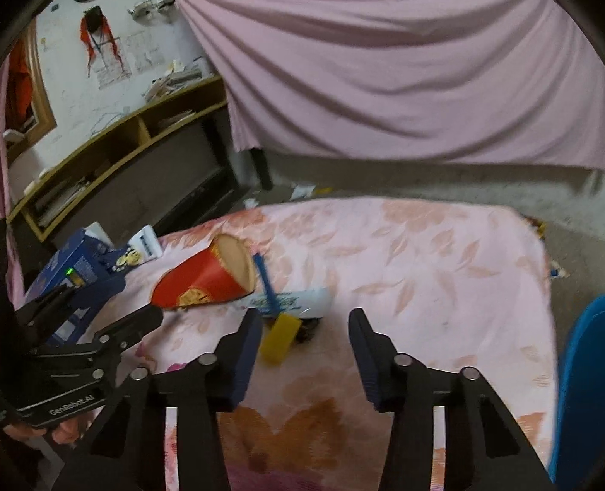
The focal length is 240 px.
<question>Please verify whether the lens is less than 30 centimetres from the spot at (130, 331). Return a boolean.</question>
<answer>true</answer>
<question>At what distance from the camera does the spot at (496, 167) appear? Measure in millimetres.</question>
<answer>690</answer>
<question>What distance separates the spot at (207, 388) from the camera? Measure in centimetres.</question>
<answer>6.1</answer>
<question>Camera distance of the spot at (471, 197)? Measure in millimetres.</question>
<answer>843</answer>
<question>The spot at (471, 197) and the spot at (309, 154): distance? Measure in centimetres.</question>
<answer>74.6</answer>
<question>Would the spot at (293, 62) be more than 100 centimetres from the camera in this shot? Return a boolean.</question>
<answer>false</answer>
